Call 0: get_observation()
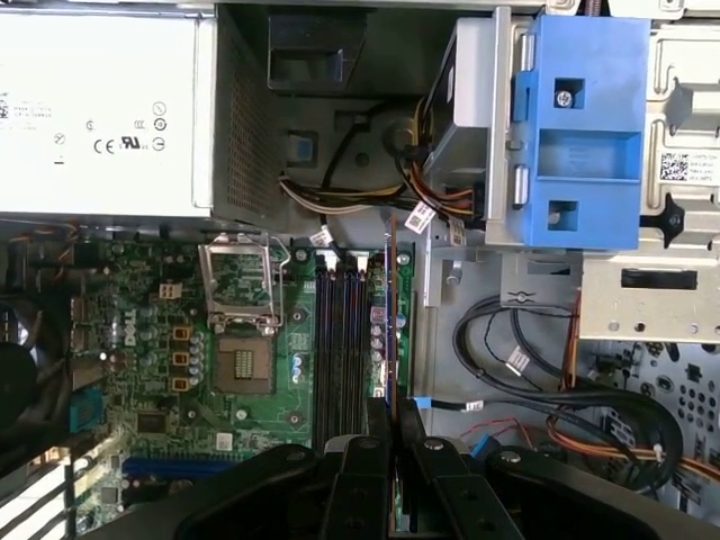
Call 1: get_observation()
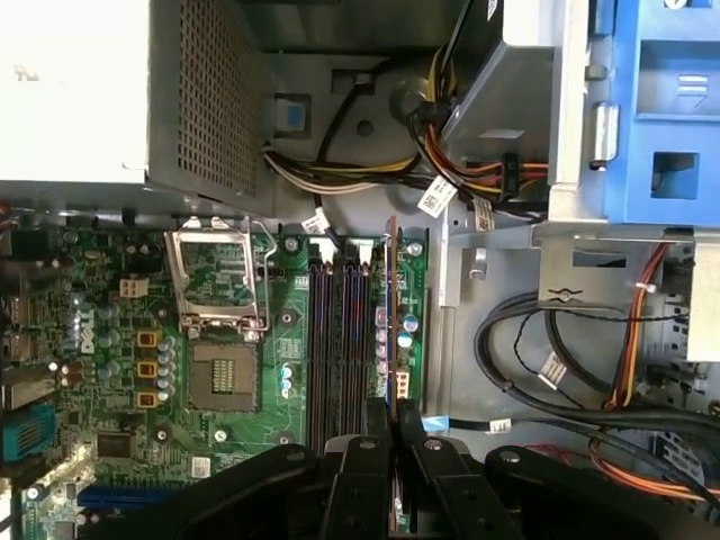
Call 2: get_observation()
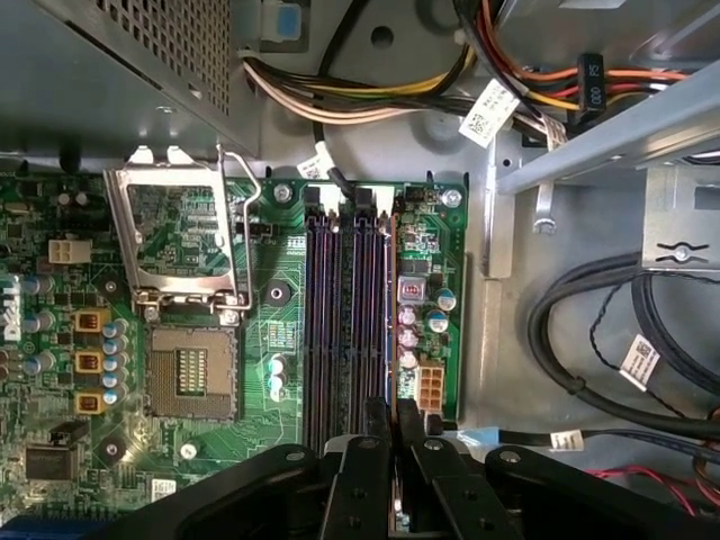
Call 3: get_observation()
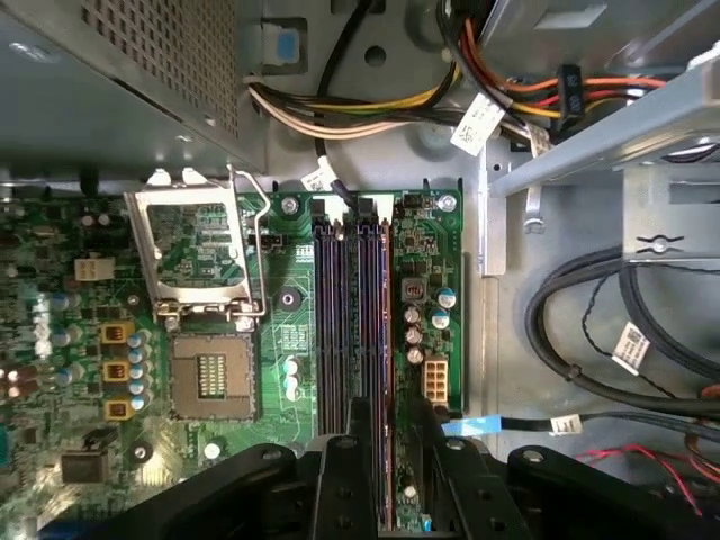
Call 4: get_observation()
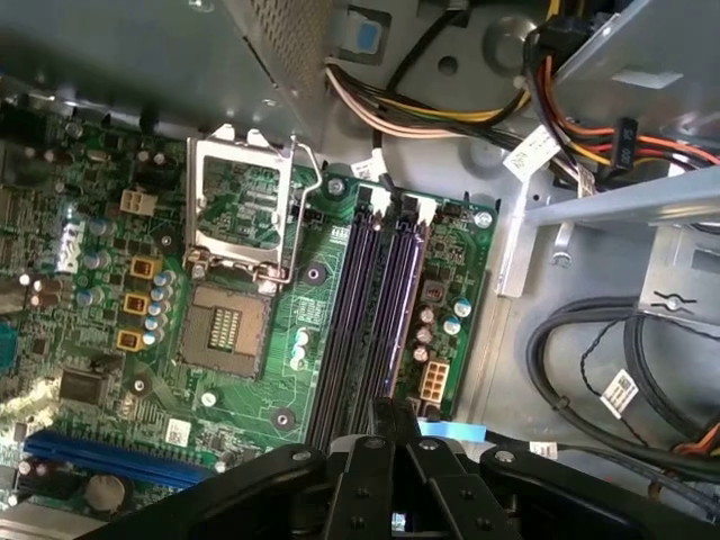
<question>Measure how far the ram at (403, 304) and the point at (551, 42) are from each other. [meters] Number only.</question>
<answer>0.119</answer>
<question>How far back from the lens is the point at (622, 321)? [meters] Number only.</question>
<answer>0.229</answer>
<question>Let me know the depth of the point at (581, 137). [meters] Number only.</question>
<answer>0.188</answer>
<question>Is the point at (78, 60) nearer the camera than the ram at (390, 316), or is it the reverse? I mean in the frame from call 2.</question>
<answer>point at (78, 60)</answer>
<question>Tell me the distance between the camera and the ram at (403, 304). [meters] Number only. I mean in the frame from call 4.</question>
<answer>0.207</answer>
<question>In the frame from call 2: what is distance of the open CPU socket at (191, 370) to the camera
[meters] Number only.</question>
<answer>0.198</answer>
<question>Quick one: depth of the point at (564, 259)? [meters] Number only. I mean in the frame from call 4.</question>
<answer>0.187</answer>
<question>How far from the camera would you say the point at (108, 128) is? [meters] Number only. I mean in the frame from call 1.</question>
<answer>0.117</answer>
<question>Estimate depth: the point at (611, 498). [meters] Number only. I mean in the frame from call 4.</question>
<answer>0.090</answer>
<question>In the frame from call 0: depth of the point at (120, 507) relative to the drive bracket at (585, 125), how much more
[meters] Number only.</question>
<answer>0.162</answer>
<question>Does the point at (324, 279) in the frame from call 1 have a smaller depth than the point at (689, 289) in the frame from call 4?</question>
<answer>No.</answer>
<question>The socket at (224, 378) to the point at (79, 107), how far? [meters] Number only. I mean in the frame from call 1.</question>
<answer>0.184</answer>
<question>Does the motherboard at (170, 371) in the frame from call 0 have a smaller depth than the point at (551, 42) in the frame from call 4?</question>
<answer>No.</answer>
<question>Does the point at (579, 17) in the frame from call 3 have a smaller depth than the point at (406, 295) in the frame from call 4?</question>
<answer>Yes.</answer>
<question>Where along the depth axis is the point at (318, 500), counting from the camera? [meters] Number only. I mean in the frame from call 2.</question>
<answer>0.098</answer>
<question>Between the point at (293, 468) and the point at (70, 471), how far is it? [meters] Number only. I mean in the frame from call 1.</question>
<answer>0.252</answer>
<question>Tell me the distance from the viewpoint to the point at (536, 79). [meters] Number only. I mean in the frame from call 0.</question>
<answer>0.157</answer>
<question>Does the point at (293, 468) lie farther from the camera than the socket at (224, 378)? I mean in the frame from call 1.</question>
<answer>No.</answer>
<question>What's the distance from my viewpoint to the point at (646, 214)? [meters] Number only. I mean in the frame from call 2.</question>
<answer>0.146</answer>
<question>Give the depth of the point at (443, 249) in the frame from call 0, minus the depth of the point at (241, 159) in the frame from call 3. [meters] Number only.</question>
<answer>0.128</answer>
